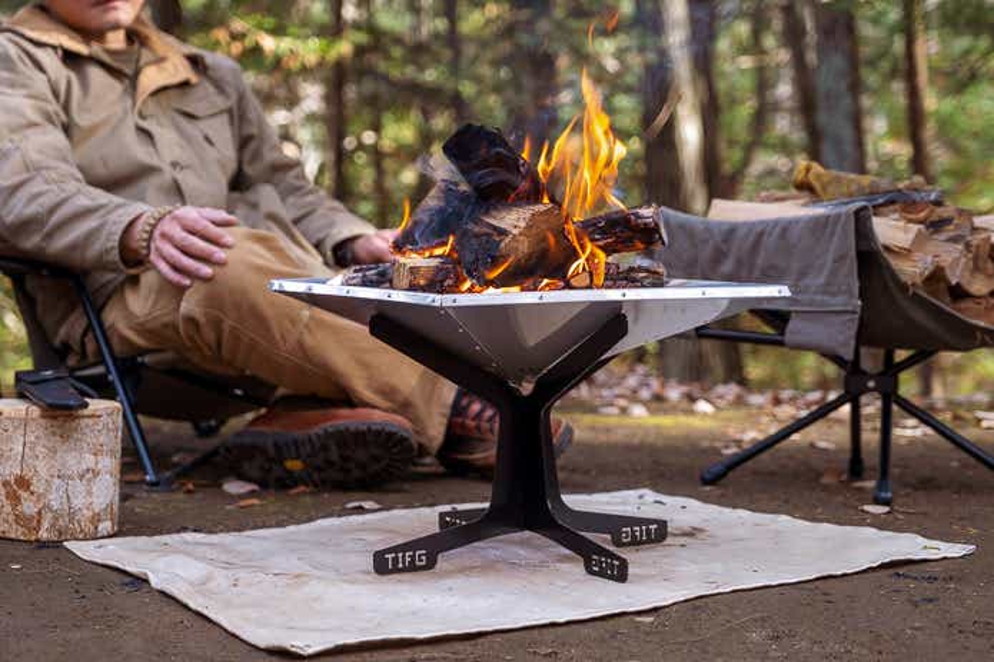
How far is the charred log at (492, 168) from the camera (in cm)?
243.0
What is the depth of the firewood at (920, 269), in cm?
309.0
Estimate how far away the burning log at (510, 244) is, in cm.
232.0
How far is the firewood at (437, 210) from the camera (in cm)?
255.3
